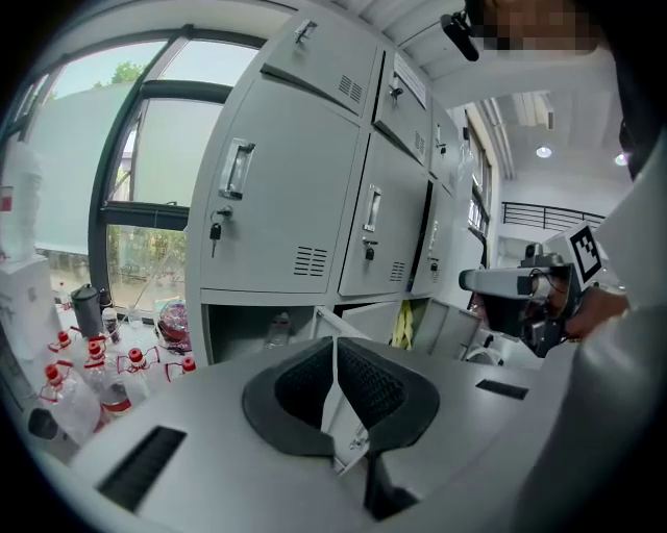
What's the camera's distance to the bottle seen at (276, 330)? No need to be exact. 49 cm
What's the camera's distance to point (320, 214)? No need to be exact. 32 cm
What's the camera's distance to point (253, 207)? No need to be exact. 25 cm
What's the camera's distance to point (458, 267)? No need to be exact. 67 cm
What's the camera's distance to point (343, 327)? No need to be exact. 30 cm
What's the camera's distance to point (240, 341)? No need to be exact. 43 cm
